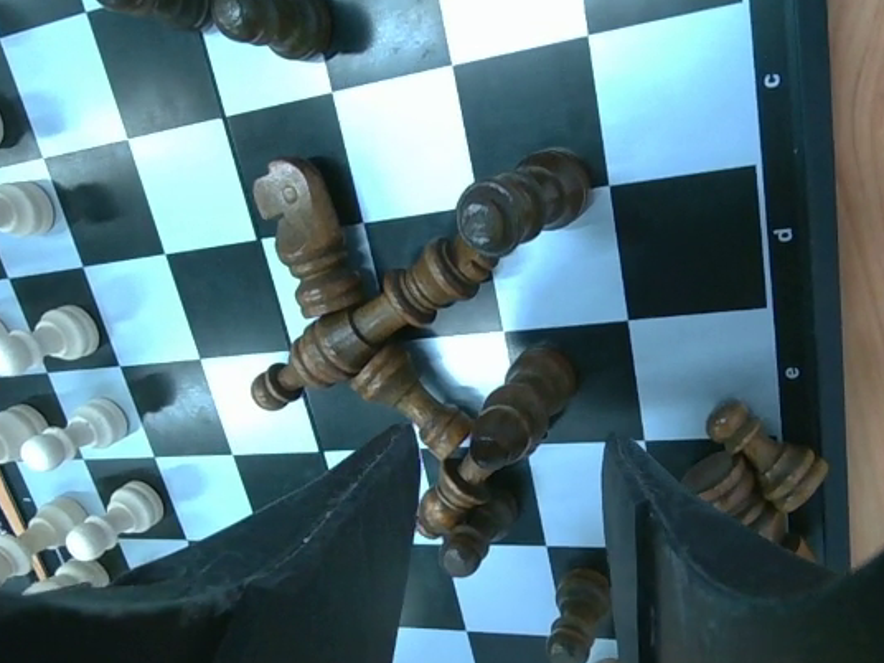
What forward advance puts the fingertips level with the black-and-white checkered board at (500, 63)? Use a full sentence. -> Moving straight along its axis, the tool tip reaches the level of the black-and-white checkered board at (500, 63) after 2.7 inches.
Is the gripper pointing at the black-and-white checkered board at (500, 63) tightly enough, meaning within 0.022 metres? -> no
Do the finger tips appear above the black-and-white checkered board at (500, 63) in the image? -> No.
